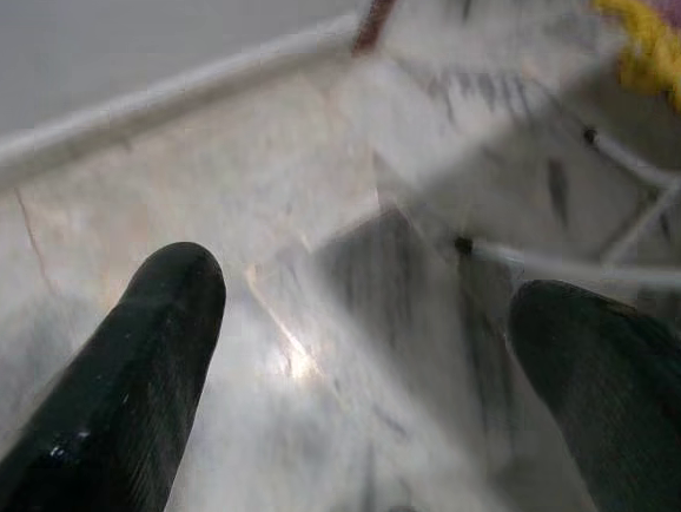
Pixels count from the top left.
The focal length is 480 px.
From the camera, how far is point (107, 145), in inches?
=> 30.6 in.
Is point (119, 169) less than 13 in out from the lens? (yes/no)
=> No.
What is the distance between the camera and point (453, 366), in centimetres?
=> 82.3 cm.
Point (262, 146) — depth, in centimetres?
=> 86.6 cm.
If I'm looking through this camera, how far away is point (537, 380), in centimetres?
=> 9.3 cm.
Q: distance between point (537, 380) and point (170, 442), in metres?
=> 0.068 m.
